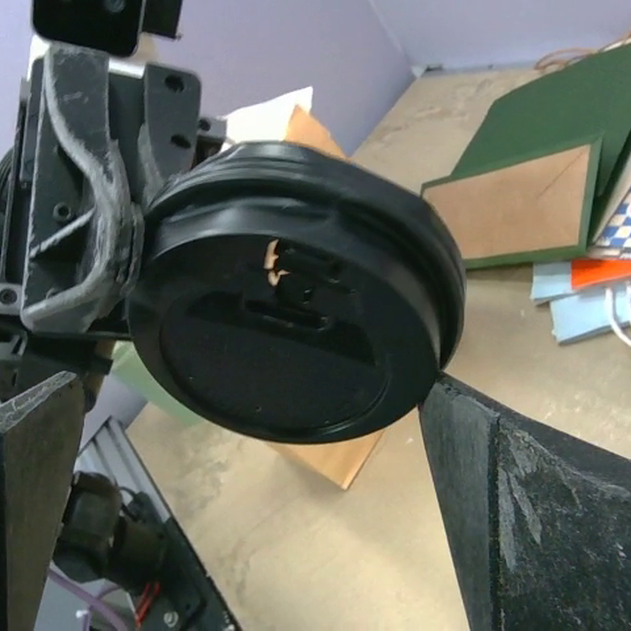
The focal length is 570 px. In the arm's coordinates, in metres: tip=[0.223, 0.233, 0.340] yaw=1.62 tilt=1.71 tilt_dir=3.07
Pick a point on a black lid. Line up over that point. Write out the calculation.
Black lid: pixel (293, 309)
Going straight down, the gripper lands at: (250, 382)
Gap right in the picture ≈ 0.027 m
Gap up in the picture ≈ -0.006 m, after correcting for the viewing angle (in raw pixels, the point is above the landing spot)
Picture right, in the arm's axes = (cos(yaw), sin(yaw)) = (cos(1.62), sin(1.62)) = (-0.049, 0.999)
Picture up, in the arm's axes = (-sin(yaw), cos(yaw)) = (-0.999, -0.049)
Move = gap right * picture right + gap up * picture up = 0.027 * (-0.049, 0.999) + (-0.006) * (-0.999, -0.049) = (0.005, 0.027) m
New position = tip + move = (0.223, 0.233) + (0.005, 0.027) = (0.228, 0.260) m
Length of the move = sqrt(0.005^2 + 0.027^2) = 0.027 m
Lined up before the move (within 0.02 m)? 0.027 >= 0.02, so no
